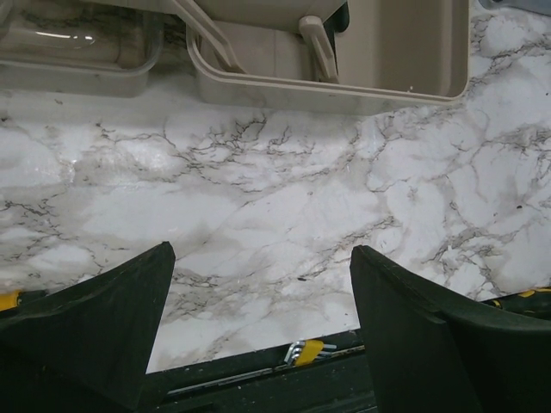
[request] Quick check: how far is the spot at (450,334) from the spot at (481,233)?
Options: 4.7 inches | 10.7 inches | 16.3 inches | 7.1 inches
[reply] 16.3 inches
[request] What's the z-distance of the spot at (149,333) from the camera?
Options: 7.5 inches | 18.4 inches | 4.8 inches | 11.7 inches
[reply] 4.8 inches
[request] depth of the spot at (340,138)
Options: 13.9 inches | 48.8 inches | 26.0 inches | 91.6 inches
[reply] 13.9 inches
